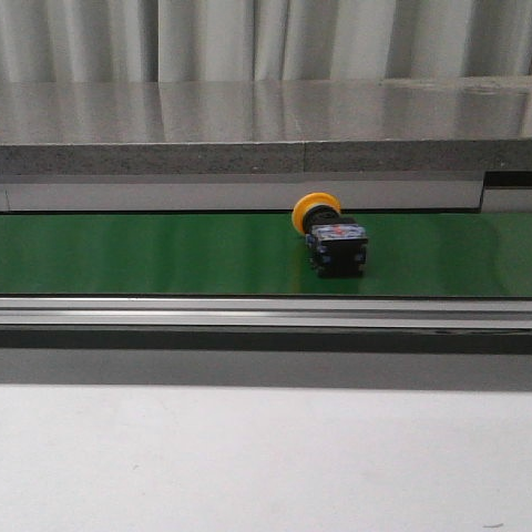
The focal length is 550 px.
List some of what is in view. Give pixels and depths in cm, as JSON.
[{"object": "grey cabinet front panel", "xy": [353, 195], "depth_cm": 68.0}]
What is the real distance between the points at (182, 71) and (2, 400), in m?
1.020
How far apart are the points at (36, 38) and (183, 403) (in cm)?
114.1
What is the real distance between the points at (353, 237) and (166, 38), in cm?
97.9
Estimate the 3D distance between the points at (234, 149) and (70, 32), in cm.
79.7
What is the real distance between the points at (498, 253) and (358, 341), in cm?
12.1
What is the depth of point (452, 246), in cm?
41.6
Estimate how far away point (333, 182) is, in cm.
67.4
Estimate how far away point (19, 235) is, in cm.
45.4
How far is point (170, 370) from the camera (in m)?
0.395
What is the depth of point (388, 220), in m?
0.466
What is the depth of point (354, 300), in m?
0.352
